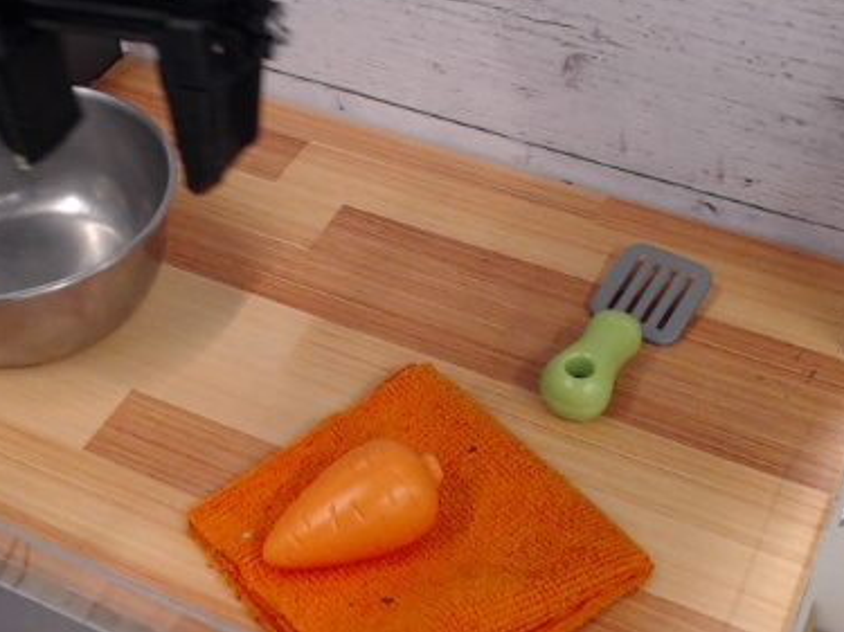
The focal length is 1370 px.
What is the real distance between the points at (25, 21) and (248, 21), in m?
0.066
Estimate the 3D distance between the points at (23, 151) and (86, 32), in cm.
4.4
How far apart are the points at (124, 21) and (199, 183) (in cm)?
4.4
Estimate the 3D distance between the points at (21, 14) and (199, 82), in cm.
5.7
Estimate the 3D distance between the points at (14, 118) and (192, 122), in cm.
5.7
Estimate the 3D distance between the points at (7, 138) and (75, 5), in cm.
4.8
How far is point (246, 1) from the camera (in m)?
0.315
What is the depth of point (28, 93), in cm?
36.4
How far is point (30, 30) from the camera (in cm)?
35.9
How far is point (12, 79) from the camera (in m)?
0.357
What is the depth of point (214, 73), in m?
0.320
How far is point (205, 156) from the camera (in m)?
0.339
